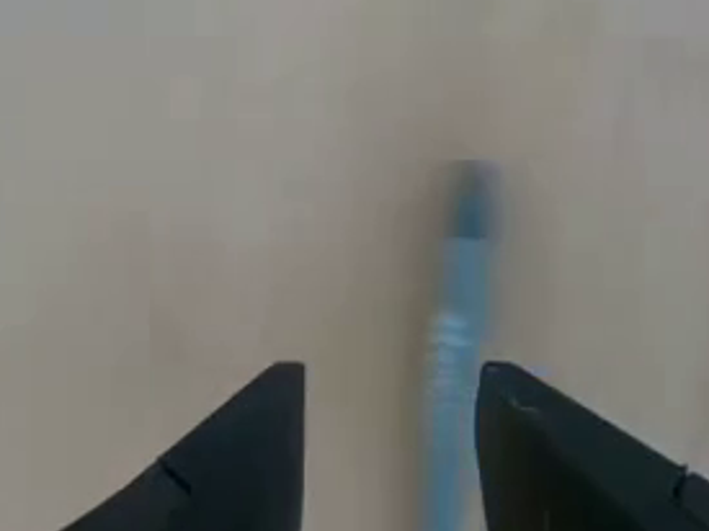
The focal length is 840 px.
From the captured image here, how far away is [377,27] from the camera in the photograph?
0.157 metres

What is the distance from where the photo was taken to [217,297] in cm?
16.3

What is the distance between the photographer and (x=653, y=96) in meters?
0.155

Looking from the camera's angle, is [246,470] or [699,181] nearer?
[246,470]

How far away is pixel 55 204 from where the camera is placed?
0.163 metres

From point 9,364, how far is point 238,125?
6.7 cm

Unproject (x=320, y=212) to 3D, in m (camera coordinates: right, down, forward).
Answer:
(-0.007, -0.010, 0.160)

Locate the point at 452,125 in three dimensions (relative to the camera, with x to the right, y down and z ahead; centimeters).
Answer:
(1.8, -2.6, 15.8)

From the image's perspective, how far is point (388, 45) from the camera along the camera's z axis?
0.515 ft

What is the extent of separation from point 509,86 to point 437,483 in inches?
3.04

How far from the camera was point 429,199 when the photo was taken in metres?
0.159

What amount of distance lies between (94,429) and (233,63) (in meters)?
0.078

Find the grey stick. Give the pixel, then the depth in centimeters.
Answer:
[449, 395], 16.2 centimeters

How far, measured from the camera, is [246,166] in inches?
6.31

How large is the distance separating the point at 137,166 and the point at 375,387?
6.3 cm

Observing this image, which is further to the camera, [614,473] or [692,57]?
[692,57]

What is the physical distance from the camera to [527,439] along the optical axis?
3.36 inches
